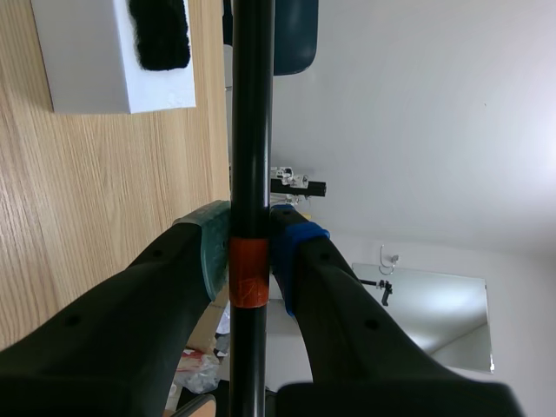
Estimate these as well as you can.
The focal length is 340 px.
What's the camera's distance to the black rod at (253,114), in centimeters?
Along the camera's viewing axis, the black rod at (253,114) is 10.8 cm out.
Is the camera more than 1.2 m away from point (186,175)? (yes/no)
No
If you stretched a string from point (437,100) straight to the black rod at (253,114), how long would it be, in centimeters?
The estimated distance from the black rod at (253,114) to point (437,100) is 149.6 cm.
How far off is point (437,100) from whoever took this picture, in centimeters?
Point (437,100) has a depth from the camera of 139.4 cm.
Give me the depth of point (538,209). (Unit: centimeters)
In this image, the depth of point (538,209) is roughly 179.2 cm.
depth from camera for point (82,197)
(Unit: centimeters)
The range from the camera to point (82,197) is 33.1 cm.
